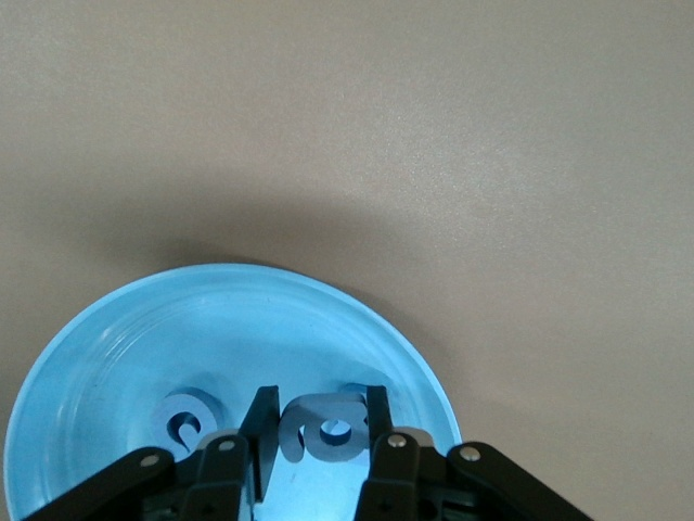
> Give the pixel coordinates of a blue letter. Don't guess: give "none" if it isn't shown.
(322, 428)
